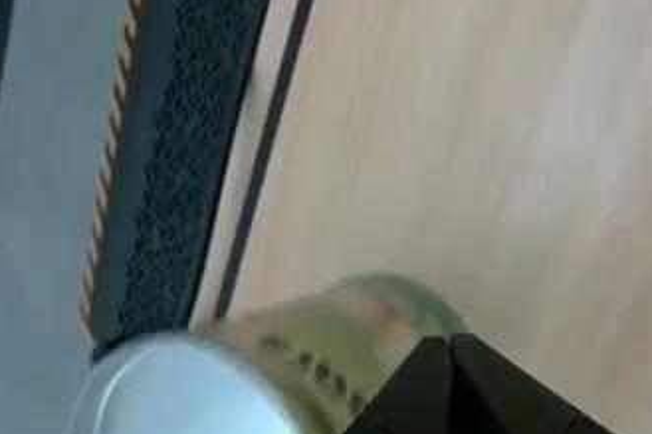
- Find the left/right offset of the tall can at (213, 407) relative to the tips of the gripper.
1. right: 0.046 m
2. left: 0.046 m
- 2
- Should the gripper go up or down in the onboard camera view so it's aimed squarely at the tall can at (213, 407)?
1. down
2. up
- 1
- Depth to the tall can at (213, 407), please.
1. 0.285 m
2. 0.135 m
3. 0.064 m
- 2
